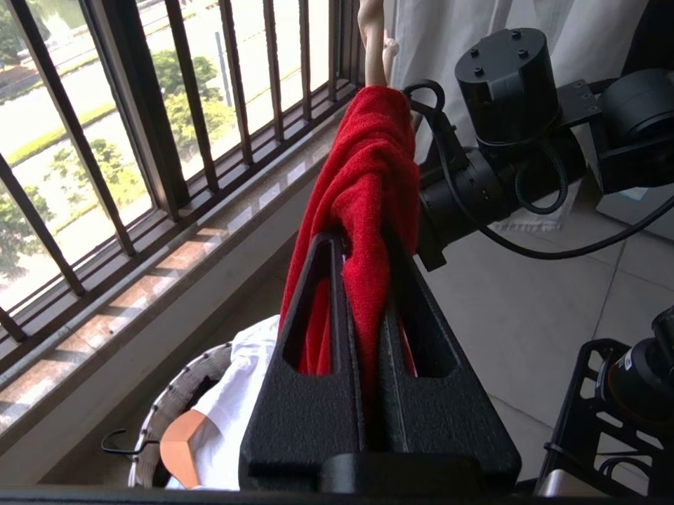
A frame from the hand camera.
(1) Which one's further back, the spot at pixel [460, 294] or the spot at pixel [60, 125]?
Solution: the spot at pixel [460, 294]
(2) How far is the spot at pixel [665, 285] away from the spot at pixel [431, 69]? I need it in inches.
Solution: approximately 40.8 in
(3) How far from the camera would you say the spot at pixel [431, 69] is? I need it in inches.
Solution: approximately 34.5 in
(4) If you stretched a string from the spot at pixel [180, 77] straight to the spot at pixel [118, 468], how long would it be? I need it in inches.
Solution: approximately 34.4 in
(5) Estimate depth: the spot at pixel [665, 285]. I need it in inches.
Solution: approximately 54.2 in
(6) Ranking the spot at pixel [180, 77] and the spot at pixel [181, 386] by distance from the camera, which comes out farther?
Solution: the spot at pixel [180, 77]
(7) What's the camera depth reading for the spot at pixel [118, 468]? I need it in inches.
Solution: approximately 38.7 in
